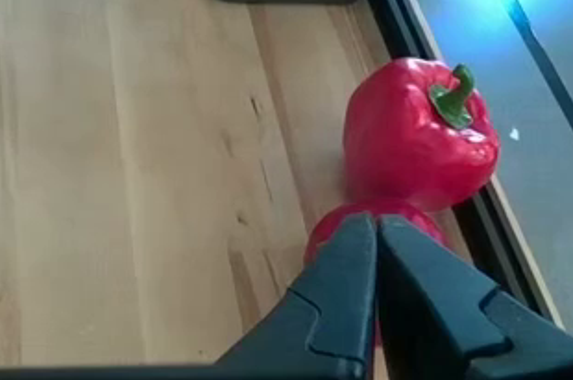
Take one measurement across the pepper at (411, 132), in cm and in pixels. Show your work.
True size ≈ 7.8 cm
Edge pixels: (344, 123), (498, 145)
Apparent size = √((498 − 344)² + (145 − 123)²) = 156 px
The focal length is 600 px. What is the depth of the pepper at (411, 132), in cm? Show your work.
Depth = focal length × true size / apparent size = 600 × 7.8 / 156 = 30.0 cm
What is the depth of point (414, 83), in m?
0.294
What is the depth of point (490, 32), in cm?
201.8
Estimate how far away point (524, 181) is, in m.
1.656
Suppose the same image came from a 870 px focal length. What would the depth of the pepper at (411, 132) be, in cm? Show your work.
Depth = focal length × true size / apparent size = 870 × 7.8 / 156 = 43.5 cm
